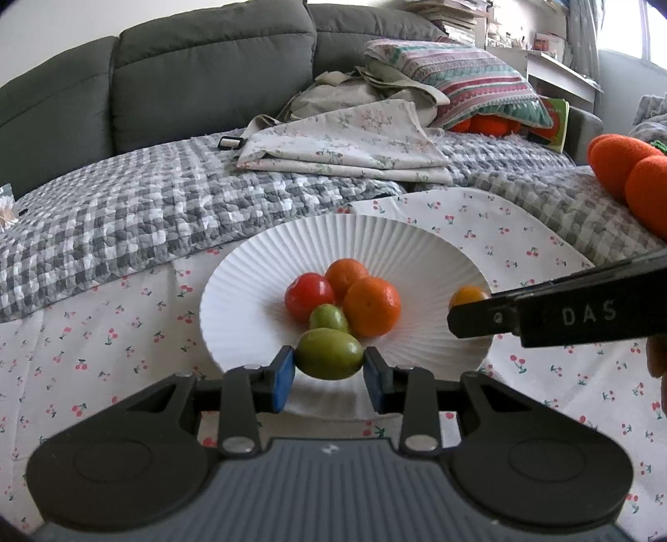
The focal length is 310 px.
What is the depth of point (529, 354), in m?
0.201
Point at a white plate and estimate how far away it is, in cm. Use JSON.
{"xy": [246, 324], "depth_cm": 20.8}
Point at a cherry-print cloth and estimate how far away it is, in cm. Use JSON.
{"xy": [89, 350], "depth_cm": 21.2}
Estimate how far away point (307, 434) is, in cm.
17.0
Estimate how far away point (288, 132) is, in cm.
50.2
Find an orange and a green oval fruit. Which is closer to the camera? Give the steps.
Orange: at (371, 305), depth ~ 20.4 cm
Green oval fruit: at (327, 354), depth ~ 13.5 cm
Compare the depths: 13.5 < 20.4
Answer: green oval fruit
